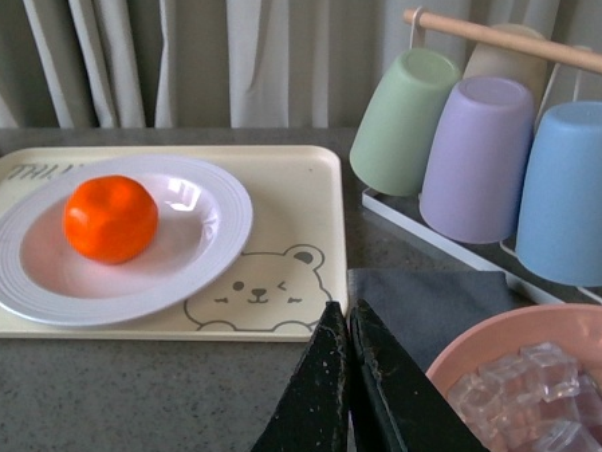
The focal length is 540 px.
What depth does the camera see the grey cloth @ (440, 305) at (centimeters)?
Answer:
It's roughly 39.5 cm from the lens.
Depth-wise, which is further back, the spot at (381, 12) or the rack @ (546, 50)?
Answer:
The spot at (381, 12) is the farther one.
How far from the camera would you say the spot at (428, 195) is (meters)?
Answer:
It's 0.407 m away.
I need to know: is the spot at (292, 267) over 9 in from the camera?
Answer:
yes
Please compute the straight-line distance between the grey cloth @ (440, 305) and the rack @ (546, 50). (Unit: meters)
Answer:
They're about 0.205 m apart.
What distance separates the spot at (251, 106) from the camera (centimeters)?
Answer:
64.5 cm.
